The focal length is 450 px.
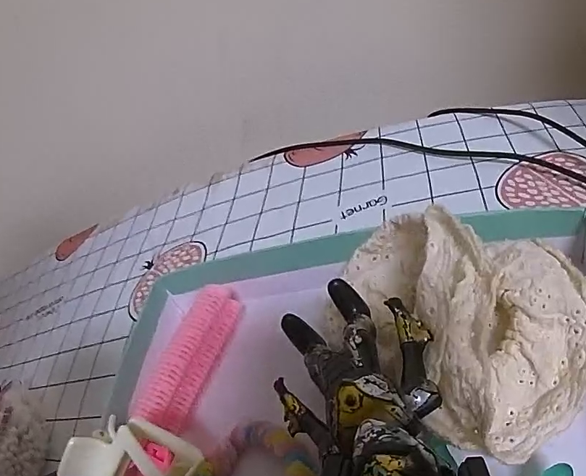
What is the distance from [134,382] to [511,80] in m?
0.37

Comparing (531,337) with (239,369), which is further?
(239,369)

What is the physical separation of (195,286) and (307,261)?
0.07 m

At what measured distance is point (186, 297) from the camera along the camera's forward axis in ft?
0.83

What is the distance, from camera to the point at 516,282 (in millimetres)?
132

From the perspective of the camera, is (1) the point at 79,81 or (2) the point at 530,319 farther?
(1) the point at 79,81

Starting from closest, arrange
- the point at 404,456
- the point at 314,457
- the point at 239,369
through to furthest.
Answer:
the point at 404,456 < the point at 314,457 < the point at 239,369

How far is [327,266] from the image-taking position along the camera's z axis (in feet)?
0.73

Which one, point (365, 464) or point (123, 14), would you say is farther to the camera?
point (123, 14)

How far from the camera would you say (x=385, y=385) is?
121 mm

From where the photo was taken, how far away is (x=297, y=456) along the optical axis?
0.15 metres

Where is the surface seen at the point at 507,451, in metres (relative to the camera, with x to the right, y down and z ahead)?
(0.063, 0.062, 0.110)

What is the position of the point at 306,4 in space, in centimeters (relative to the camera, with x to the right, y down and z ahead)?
(0.1, -20.1, 34.7)

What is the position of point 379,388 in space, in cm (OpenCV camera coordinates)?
(2.4, 4.2, 12.0)

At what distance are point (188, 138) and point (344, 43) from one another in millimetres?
171

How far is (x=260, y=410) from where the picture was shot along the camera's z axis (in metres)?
0.19

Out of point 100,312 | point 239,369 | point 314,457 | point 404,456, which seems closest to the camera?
point 404,456

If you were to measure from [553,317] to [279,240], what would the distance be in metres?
0.18

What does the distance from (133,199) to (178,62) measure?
15.7 cm

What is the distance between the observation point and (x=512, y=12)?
31.5 centimetres

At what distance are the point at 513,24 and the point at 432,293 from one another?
1.000 feet

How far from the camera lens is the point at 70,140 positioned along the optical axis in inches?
17.63

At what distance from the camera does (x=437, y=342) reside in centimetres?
13.0
